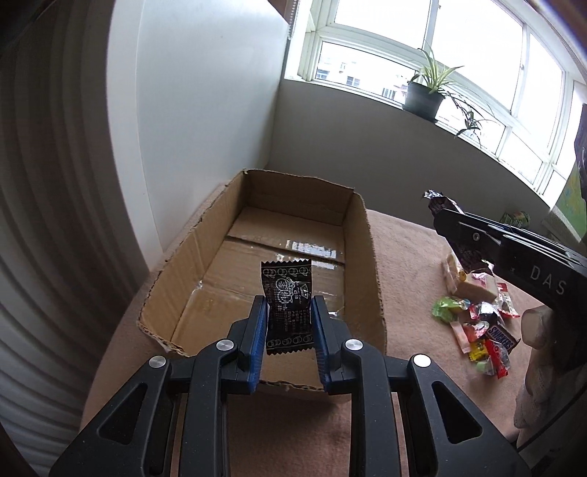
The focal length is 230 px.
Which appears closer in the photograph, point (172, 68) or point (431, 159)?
point (172, 68)

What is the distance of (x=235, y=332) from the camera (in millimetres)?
88

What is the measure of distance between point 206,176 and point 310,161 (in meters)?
0.520

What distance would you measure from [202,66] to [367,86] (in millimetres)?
1384

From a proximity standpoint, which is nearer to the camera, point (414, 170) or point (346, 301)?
point (346, 301)

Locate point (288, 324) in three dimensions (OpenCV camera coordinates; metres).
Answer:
(0.000, 0.043, 0.114)

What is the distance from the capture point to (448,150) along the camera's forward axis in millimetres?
633

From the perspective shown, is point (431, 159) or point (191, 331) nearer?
point (191, 331)

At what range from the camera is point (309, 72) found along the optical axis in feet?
3.657

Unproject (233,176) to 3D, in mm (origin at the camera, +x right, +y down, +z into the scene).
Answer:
(-124, -148, 476)

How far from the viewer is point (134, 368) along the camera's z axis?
14.4cm

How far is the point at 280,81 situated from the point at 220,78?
44.9cm

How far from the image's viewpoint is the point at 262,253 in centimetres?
27.0

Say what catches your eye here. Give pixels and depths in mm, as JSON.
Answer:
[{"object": "black sachet", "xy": [288, 294], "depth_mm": 119}, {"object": "cardboard box", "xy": [257, 235], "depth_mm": 290}]

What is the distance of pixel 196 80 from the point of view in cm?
21.3

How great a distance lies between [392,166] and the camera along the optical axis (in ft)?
2.393

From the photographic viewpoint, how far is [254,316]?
0.098 metres

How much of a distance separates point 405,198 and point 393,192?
0.063 meters
